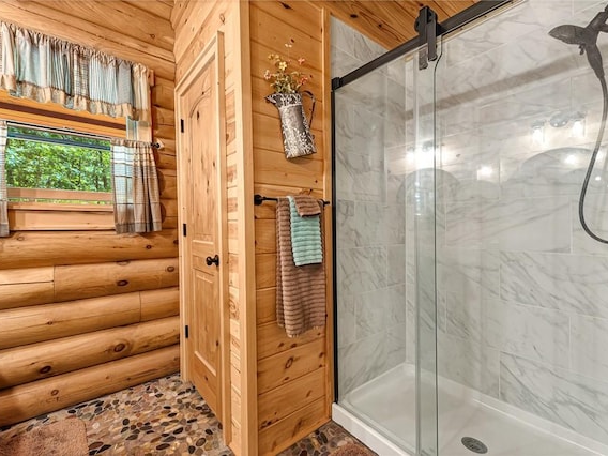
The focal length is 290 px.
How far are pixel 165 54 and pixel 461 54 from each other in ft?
6.79

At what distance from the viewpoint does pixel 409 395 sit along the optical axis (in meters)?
1.88

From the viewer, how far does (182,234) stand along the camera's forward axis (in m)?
2.13

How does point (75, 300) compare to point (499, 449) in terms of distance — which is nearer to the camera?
point (499, 449)

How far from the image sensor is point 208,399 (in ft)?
5.88

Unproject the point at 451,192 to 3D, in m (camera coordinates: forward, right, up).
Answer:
(1.96, 0.97, 0.24)

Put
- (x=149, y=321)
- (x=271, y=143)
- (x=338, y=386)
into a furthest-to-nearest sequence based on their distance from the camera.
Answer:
(x=149, y=321) → (x=338, y=386) → (x=271, y=143)

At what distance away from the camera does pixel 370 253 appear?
6.49ft

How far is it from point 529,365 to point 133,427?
2253 mm

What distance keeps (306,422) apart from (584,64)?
231 centimetres

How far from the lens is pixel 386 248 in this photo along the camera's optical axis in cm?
208

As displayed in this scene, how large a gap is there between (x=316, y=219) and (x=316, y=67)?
87 centimetres

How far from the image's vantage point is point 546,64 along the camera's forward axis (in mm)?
1588

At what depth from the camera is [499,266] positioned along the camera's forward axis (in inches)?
70.5

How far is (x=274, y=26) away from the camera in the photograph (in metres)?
1.47

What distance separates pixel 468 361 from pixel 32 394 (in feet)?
8.74

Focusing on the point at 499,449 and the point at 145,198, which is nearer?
the point at 499,449

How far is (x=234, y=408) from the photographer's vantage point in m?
1.47

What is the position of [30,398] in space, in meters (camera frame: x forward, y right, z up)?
(1.65, -1.61, -1.00)

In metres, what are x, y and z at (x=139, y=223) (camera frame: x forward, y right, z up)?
(1.96, -1.13, 0.03)

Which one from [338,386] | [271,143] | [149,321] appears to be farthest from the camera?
[149,321]

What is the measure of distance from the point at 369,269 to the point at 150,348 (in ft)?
5.47
